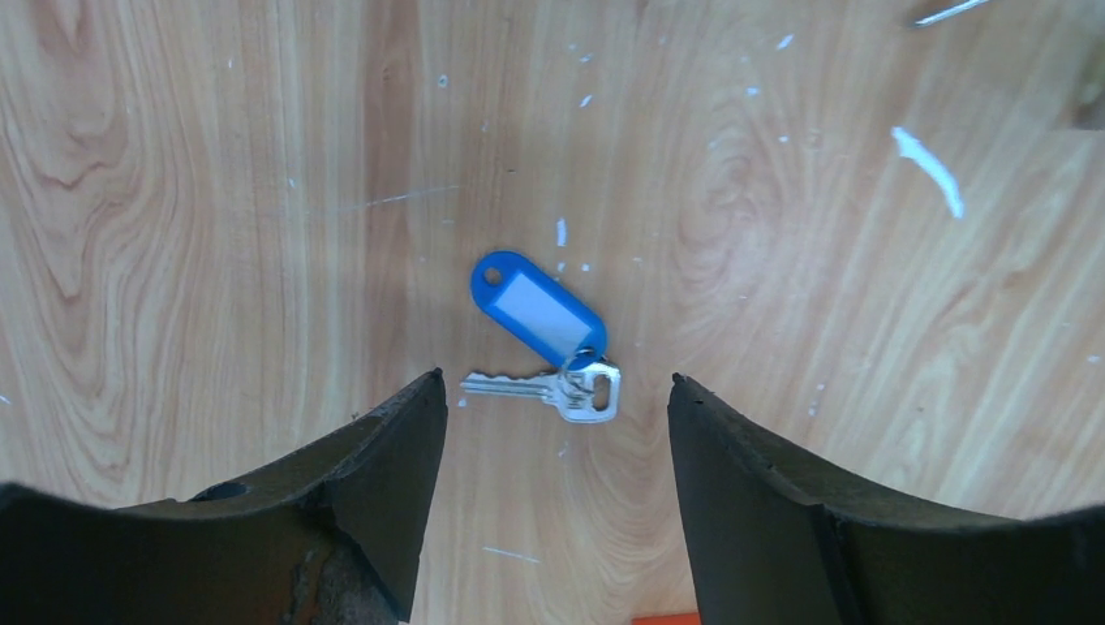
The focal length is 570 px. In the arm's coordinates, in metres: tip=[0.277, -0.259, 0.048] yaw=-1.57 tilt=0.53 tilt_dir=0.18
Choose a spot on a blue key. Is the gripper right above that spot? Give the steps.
Blue key: at (523, 300)
Going straight down, the gripper lands at: (568, 335)
Error right in the image ≈ -0.015 m
Error up in the image ≈ 0.011 m
Image right, in the arm's axes = (cos(yaw), sin(yaw)) = (cos(-1.57), sin(-1.57)) = (0.001, -1.000)
Image up, in the arm's axes = (-sin(yaw), cos(yaw)) = (1.000, 0.001)
Move = error right × image right + error up × image up = -0.015 × (0.001, -1.000) + 0.011 × (1.000, 0.001) = (0.011, 0.015) m
Goal = tip + move = (0.277, -0.259) + (0.011, 0.015) = (0.288, -0.244) m
Distance to move = √(0.011² + 0.015²) = 0.019 m
Lined up (within 0.02 m)? 0.019 < 0.02, so yes
